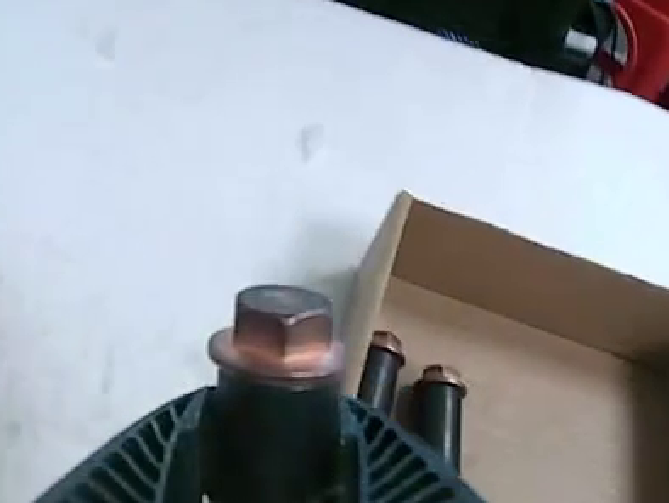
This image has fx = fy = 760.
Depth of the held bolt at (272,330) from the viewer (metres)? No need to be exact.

The held bolt at (272,330) sits about 0.11 metres away.

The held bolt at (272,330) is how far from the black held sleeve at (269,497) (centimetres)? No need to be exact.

Estimated: 3 centimetres.

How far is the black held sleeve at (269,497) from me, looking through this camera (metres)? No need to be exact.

Roughly 0.12 metres.

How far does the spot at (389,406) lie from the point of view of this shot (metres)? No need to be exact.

0.29 metres from the camera.

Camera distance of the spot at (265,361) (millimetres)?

113 millimetres.

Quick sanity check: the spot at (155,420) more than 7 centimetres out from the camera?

yes

